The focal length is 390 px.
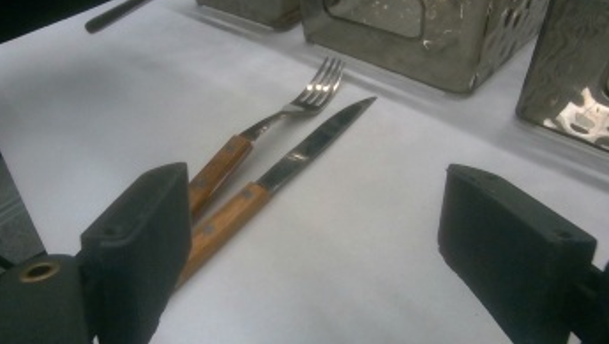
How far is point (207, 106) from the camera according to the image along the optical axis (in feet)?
0.921

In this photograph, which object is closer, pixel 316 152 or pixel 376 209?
pixel 376 209

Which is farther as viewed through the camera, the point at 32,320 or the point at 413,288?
the point at 413,288

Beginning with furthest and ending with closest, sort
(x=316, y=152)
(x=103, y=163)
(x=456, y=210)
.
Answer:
(x=103, y=163) → (x=316, y=152) → (x=456, y=210)

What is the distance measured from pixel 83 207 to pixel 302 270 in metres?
0.141

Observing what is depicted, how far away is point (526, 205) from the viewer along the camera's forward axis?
7.8 cm

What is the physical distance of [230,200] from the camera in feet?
0.657

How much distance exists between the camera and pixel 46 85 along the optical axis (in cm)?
33.3

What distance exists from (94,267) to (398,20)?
0.766 ft

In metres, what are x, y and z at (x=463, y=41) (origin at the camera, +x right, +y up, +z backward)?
(0.091, 0.075, -0.224)

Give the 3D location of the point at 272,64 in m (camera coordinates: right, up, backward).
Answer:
(-0.026, 0.088, -0.310)

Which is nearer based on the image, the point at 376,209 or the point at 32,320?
the point at 32,320

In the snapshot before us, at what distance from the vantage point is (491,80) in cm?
26.0

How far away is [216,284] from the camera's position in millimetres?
178

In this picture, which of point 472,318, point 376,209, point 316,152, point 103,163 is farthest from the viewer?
point 103,163

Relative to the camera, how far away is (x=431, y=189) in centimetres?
20.3

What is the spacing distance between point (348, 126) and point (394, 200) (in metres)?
0.064

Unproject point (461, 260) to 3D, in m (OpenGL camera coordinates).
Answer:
(0.037, -0.021, -0.094)

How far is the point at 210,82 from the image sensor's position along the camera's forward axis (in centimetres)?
30.4

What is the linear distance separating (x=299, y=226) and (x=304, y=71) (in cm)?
14.7

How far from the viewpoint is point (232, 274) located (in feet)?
0.595

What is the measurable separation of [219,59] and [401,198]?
209mm

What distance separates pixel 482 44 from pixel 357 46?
0.089m
